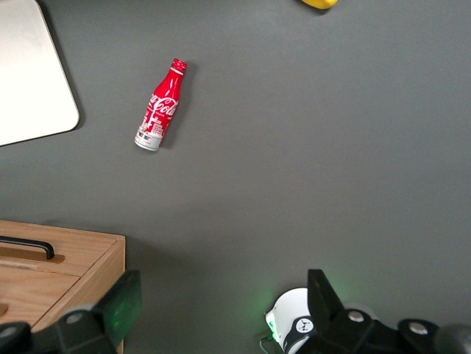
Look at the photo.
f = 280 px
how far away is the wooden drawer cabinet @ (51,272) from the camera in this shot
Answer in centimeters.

52.4 cm

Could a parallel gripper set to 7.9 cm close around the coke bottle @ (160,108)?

yep

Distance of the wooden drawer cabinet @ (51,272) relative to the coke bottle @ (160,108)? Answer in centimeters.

37.0 cm

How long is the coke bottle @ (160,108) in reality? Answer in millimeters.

190 mm

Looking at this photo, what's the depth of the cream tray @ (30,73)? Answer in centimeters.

58.7 cm

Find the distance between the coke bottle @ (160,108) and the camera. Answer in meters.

0.554 m

